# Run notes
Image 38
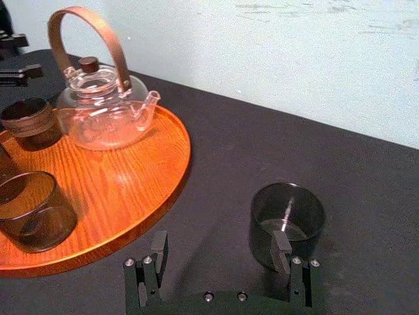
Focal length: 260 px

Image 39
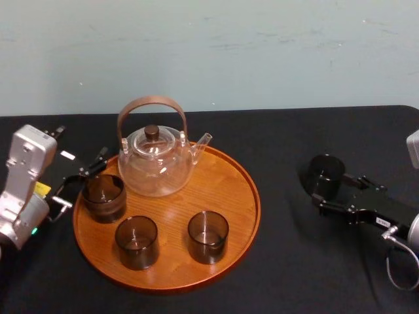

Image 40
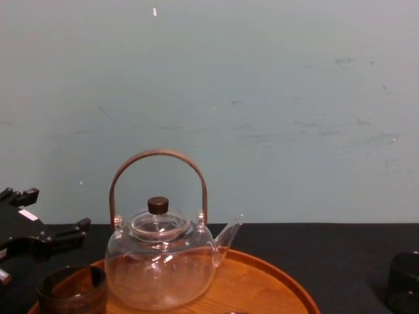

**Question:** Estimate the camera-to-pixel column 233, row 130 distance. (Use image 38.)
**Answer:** 42.2 centimeters

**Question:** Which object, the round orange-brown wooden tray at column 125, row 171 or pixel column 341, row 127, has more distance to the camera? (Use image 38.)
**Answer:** Pixel column 341, row 127

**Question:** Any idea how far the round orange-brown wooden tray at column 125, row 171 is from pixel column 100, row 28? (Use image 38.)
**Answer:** 18.1 centimeters

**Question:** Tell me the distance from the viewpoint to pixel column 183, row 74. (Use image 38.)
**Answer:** 55.2 centimeters

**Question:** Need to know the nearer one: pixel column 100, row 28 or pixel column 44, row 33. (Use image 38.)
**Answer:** Pixel column 100, row 28

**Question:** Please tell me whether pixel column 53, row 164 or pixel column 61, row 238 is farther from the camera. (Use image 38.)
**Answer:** Pixel column 53, row 164

